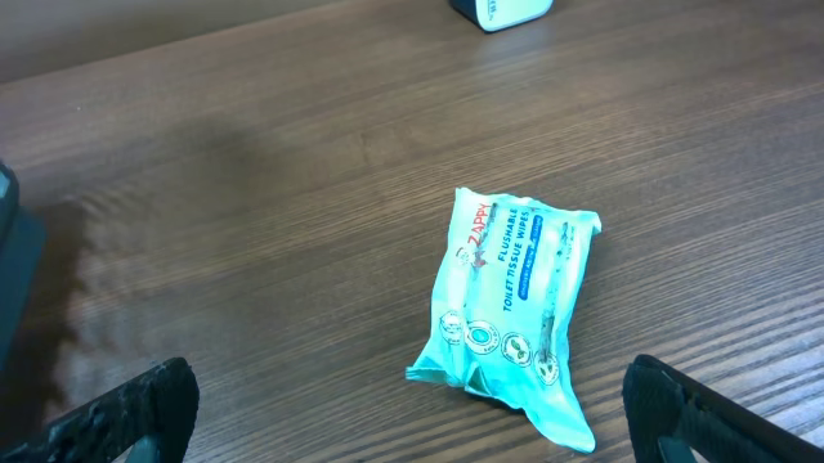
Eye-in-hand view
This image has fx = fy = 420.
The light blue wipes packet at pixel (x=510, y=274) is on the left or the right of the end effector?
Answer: Right
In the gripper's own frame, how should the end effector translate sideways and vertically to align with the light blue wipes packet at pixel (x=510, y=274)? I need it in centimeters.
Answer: Right 4.5 cm, then down 2.9 cm
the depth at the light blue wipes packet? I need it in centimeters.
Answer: 19.0 cm
